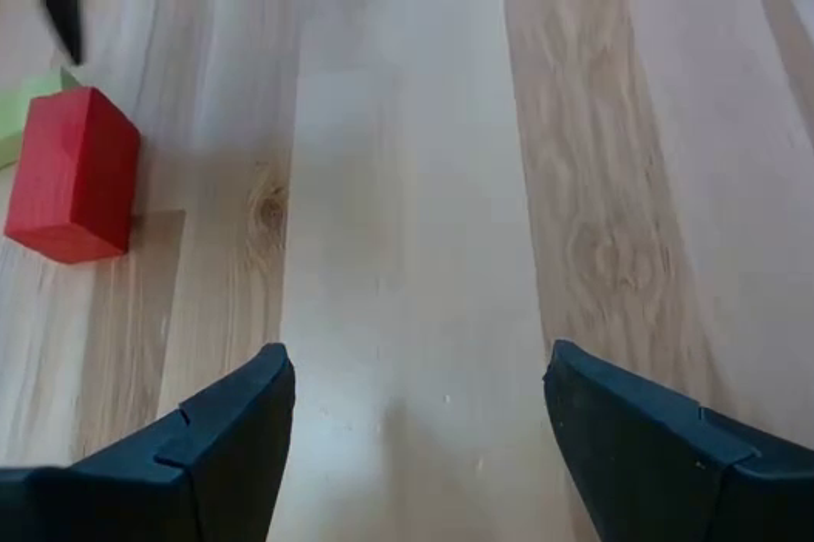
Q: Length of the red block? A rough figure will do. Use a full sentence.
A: The estimated length of the red block is 68 mm.
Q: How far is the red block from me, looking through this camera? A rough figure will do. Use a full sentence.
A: From the lens, the red block is about 181 mm away.
